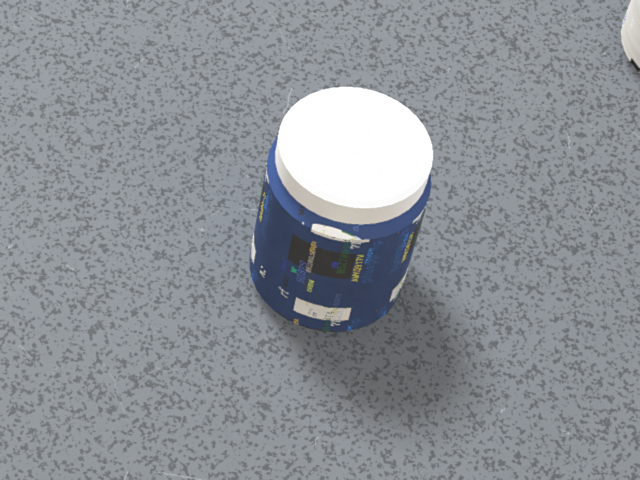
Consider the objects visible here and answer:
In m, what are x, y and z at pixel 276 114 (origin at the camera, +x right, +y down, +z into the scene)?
(-0.021, -0.061, 0.908)

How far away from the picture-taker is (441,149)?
910mm

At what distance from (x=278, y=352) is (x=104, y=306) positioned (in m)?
0.079

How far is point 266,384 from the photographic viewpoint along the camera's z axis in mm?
815

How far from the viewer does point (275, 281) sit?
81.7 cm

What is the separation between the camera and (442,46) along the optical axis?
95.1 cm

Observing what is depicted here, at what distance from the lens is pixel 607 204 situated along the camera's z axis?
2.963 ft

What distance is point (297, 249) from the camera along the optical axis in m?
0.790

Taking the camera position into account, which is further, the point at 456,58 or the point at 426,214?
the point at 456,58

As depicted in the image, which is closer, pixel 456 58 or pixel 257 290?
pixel 257 290

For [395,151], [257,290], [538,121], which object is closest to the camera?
[395,151]

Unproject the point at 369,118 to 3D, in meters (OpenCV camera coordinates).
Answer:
(0.021, -0.051, 0.789)

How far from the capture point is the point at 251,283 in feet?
2.775

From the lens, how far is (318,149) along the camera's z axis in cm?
77.5

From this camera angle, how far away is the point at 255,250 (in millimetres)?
827

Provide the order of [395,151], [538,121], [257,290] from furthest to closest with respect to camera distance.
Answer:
1. [538,121]
2. [257,290]
3. [395,151]

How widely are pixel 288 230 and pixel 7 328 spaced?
0.132 metres

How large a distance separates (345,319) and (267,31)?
0.187 m

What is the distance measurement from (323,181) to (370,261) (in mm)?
46

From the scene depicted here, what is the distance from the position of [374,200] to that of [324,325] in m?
0.084

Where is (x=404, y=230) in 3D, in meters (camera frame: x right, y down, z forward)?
(0.035, -0.004, 0.784)

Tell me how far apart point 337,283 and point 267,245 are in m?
0.035
